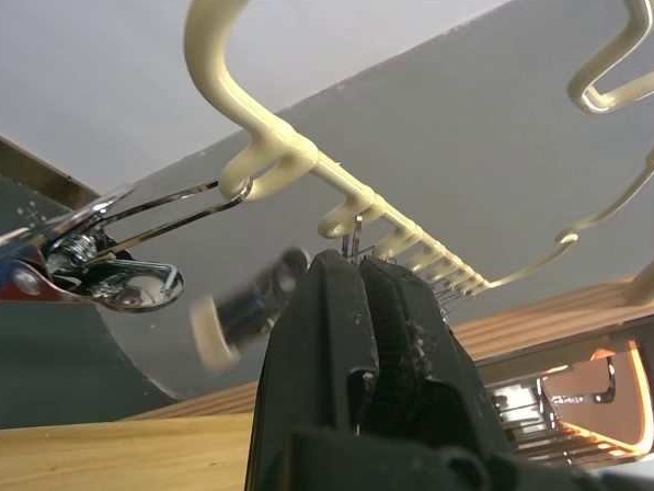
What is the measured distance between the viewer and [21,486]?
0.239m

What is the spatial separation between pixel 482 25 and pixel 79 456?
0.912 m

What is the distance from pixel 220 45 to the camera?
87 millimetres

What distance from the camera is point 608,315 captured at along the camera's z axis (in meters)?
0.438

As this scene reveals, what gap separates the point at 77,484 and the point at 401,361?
289mm

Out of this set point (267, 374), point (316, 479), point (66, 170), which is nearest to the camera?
point (316, 479)

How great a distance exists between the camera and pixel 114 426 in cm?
30.8

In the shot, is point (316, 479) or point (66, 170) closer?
point (316, 479)

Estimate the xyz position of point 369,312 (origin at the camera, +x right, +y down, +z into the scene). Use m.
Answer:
(0.007, 0.011, 0.073)

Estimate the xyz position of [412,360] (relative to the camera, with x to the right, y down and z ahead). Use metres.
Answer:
(0.013, 0.017, 0.066)

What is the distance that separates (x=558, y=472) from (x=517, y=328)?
44.0cm

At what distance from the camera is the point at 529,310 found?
456 millimetres

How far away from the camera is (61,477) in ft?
0.846

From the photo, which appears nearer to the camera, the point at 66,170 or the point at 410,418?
the point at 410,418

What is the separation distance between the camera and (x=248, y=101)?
0.094 metres

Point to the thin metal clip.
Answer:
[351, 239]

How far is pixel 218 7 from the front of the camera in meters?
0.080

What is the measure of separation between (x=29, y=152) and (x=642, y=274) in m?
1.099
